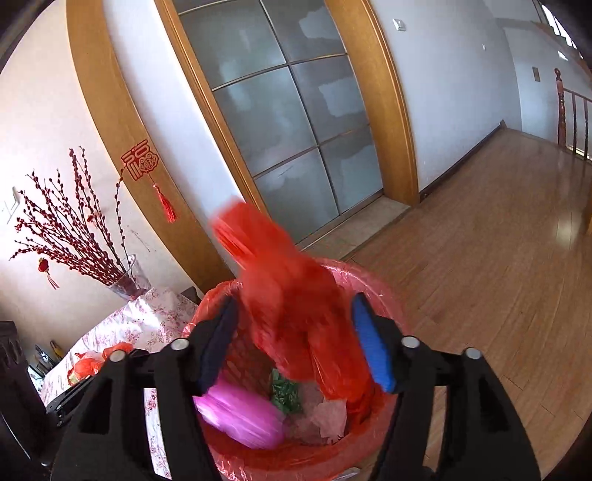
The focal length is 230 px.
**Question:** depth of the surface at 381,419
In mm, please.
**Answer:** 131 millimeters or so.

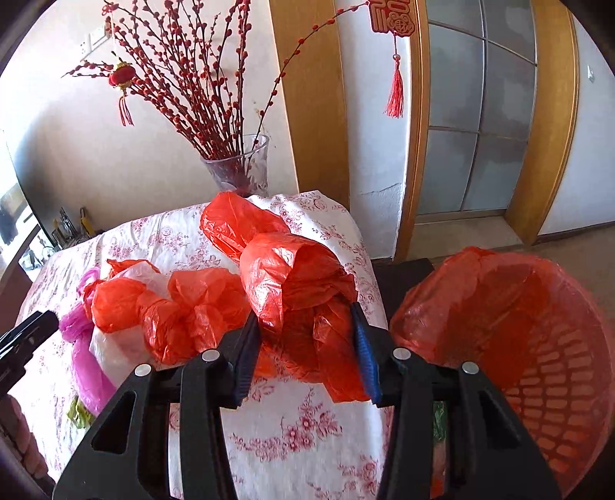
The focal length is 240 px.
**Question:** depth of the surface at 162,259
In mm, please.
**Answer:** 252 millimeters or so.

